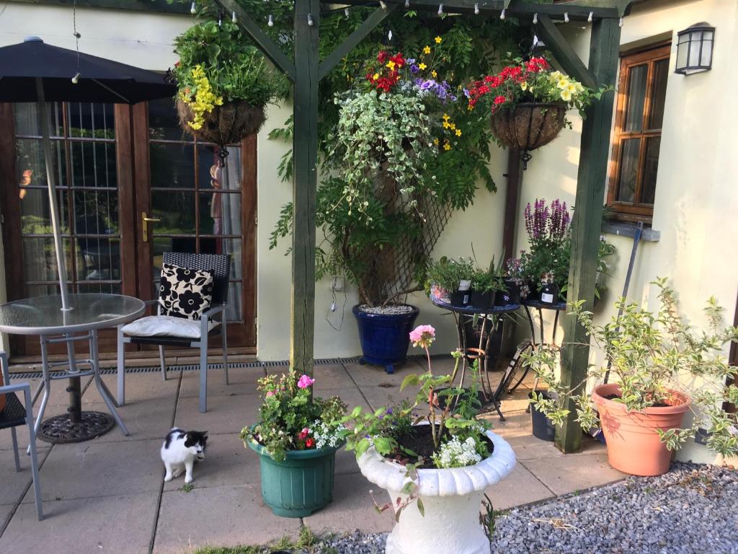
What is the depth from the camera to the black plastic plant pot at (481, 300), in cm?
351.0
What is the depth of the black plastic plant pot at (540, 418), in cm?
335.7
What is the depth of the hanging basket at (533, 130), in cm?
280.9
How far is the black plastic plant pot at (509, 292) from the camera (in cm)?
363.9
